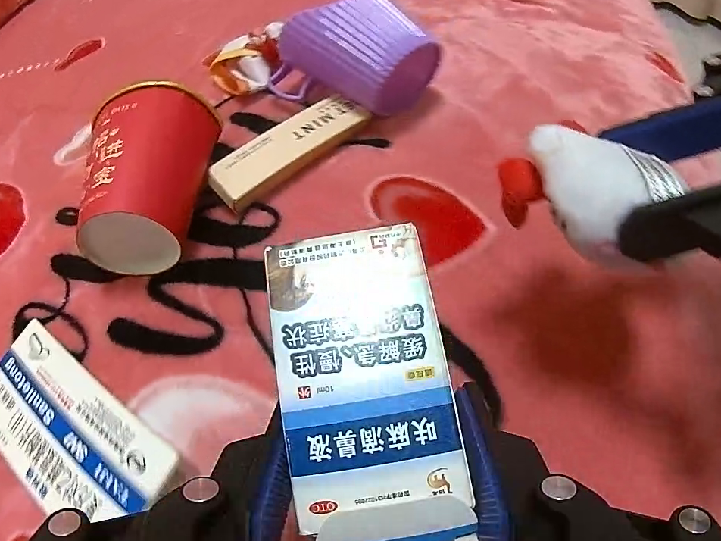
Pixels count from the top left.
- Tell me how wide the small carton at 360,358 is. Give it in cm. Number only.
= 3.6
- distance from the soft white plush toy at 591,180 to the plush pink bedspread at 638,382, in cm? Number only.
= 9.8
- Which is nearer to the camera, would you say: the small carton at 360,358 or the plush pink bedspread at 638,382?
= small carton
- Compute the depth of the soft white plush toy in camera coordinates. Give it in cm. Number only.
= 11.2
